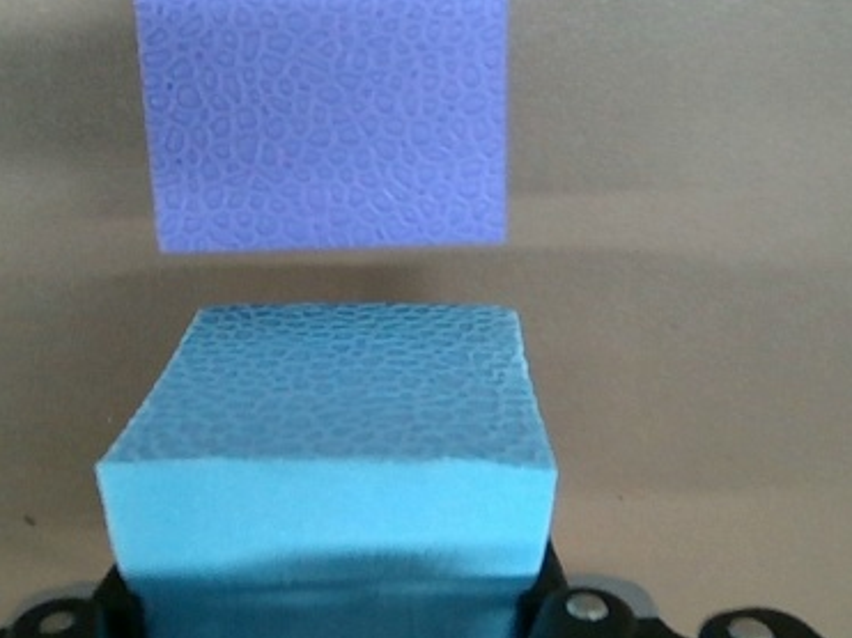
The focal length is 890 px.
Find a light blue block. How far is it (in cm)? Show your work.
Pixel: (327, 487)
Edge pixels: (111, 534), (547, 534)
Apparent size = 547 - 111 = 436 px
Real size ≈ 5.8 cm
Depth = focal length * real size / apparent size = 890 * 5.8 / 436 = 11.8 cm
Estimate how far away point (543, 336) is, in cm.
22.2
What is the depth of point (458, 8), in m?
0.143
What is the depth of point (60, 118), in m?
0.206
